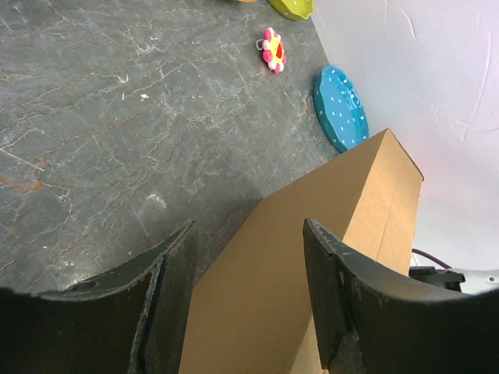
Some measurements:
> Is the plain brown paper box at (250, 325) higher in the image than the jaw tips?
No.
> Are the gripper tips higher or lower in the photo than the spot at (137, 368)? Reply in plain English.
In the photo, the gripper tips appear higher than the spot at (137, 368).
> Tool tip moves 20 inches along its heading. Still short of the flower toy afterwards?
no
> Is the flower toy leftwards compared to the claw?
no
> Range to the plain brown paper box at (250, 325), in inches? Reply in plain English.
Around 6.5 inches.
